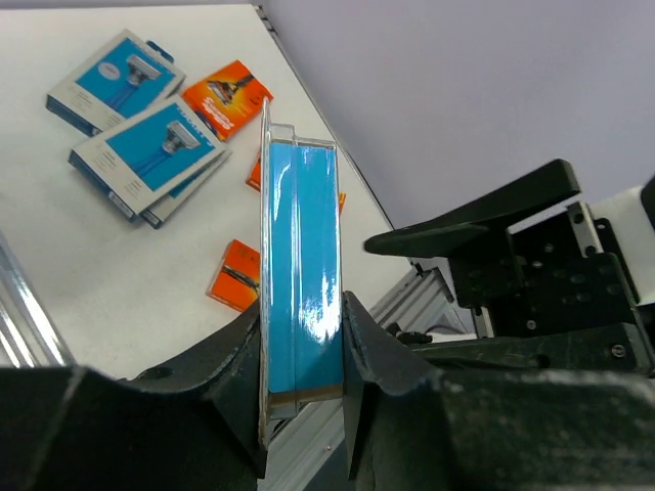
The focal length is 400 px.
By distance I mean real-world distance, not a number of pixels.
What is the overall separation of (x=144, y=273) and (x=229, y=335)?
0.53 metres

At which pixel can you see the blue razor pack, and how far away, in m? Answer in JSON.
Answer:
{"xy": [302, 266], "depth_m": 0.125}

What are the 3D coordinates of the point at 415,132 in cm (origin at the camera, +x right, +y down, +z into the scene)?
(19.2, -25.2, 86.1)

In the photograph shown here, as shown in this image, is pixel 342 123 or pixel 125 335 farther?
pixel 342 123

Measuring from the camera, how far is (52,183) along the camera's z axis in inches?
21.11

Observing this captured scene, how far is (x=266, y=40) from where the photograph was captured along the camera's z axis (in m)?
0.88

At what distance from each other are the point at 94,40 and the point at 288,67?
394 millimetres

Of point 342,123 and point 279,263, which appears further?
point 342,123

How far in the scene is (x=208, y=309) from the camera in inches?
24.12

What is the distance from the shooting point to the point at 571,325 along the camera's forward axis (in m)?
0.21

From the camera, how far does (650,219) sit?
0.21 m

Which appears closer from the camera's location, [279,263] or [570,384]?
[570,384]

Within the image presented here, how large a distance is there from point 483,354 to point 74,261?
0.52 m

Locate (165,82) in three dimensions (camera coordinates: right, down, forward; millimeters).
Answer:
(-262, -275, 653)

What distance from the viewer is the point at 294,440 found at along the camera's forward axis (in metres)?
0.63

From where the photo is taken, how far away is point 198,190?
0.67 metres

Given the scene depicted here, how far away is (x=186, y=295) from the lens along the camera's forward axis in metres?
0.60

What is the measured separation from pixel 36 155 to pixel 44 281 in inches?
6.88
